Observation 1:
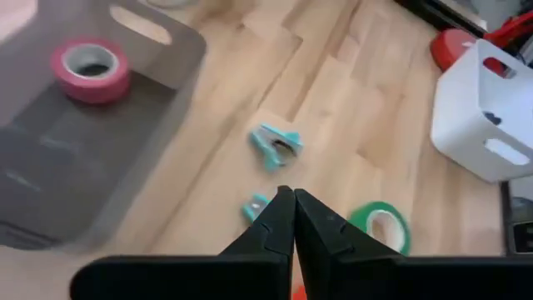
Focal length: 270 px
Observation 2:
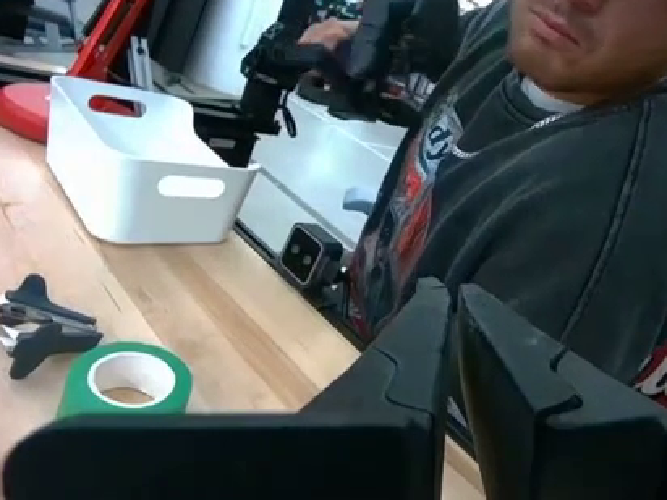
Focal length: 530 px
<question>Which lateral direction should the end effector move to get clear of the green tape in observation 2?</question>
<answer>right</answer>
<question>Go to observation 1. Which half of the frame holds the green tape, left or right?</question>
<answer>right</answer>
